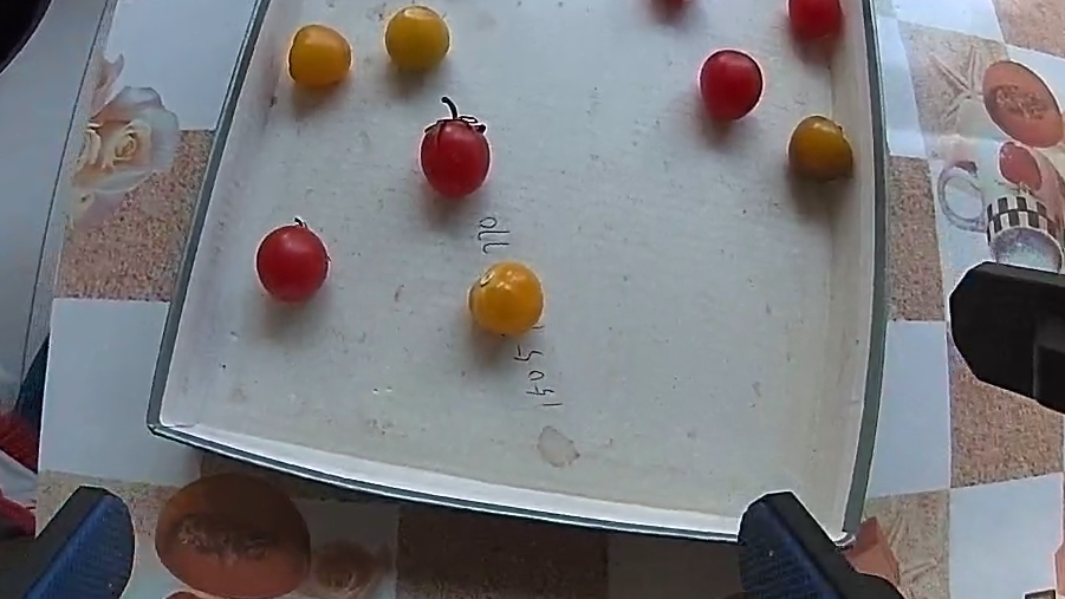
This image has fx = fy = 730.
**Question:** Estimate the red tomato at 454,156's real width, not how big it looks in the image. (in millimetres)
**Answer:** 23

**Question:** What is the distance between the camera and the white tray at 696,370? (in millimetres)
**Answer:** 221

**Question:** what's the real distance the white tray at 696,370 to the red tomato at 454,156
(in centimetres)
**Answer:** 10.2

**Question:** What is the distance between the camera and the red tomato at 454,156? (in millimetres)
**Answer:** 220

